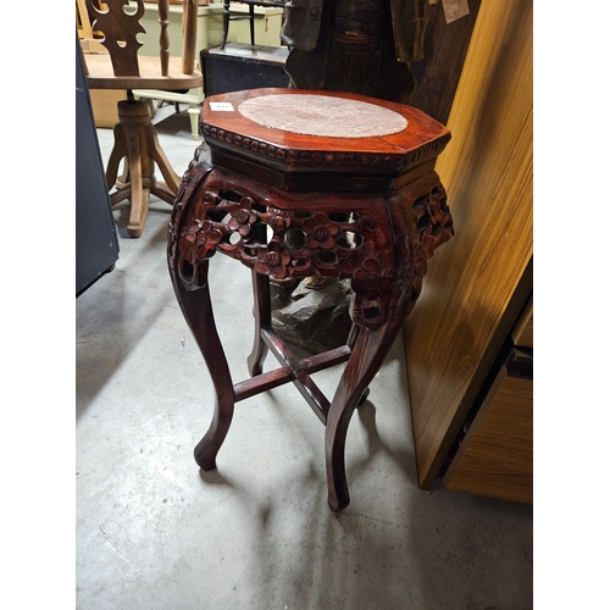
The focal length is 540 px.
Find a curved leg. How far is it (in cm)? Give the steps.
Location: (211, 358)
Edges: (199, 265), (214, 467)
Span in the image = √((214 − 199)² + (467 − 265)²) = 203 px
Actual span ≈ 36.4 cm
Distance = focal length × actual span / span in the image = 540 × 36.4 / 203 = 96.8 cm
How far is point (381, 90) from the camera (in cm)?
130.9
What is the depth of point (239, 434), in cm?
120.5
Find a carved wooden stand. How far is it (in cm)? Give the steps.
Location: (308, 236)
Edges: (330, 96), (330, 503)
Span in the image = 503 − 96 = 407 px
Actual span ≈ 56.7 cm
Distance = focal length × actual span / span in the image = 540 × 56.7 / 407 = 75.2 cm
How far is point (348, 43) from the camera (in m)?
1.22
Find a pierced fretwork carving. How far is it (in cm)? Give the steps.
Location: (309, 236)
Edges: (172, 221), (445, 240)
Span in the image = √((445 − 172)² + (240 − 221)²) = 274 px
Actual span ≈ 38.0 cm
Distance = focal length × actual span / span in the image = 540 × 38.0 / 274 = 74.9 cm
